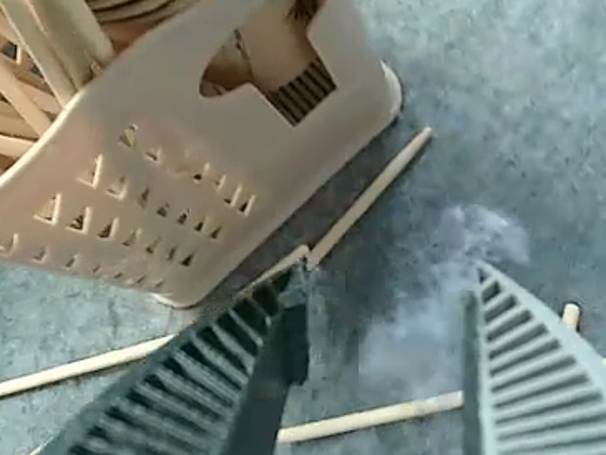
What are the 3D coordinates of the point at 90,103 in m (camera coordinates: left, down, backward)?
(0.053, -0.031, -0.186)

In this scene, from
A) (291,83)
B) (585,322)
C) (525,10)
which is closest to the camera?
(291,83)

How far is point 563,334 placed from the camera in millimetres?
107

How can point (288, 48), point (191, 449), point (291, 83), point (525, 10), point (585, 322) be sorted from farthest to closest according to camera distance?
point (525, 10) > point (585, 322) > point (291, 83) > point (288, 48) > point (191, 449)

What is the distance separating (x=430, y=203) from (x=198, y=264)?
9.9 cm

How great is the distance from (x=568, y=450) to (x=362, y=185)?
240mm

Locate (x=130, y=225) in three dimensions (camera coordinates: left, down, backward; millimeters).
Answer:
(56, -1, -246)

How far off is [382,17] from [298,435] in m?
0.19

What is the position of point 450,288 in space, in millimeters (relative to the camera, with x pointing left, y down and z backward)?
(-59, 24, -300)

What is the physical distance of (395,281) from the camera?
1.006ft

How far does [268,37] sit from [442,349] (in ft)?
0.47

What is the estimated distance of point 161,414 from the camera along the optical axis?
9.8cm

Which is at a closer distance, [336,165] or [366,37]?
[366,37]

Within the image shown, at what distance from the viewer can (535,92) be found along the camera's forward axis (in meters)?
0.31

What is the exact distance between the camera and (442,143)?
315mm

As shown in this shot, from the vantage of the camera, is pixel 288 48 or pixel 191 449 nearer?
pixel 191 449

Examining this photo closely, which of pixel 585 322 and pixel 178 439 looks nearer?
pixel 178 439

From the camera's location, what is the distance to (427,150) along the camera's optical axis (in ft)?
1.04

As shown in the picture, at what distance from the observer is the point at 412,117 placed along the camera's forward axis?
323 millimetres

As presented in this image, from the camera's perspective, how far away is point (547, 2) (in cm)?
31.6

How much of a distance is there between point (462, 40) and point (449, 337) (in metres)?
0.13

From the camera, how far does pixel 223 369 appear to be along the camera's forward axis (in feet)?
0.35

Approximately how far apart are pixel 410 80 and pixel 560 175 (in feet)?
0.25
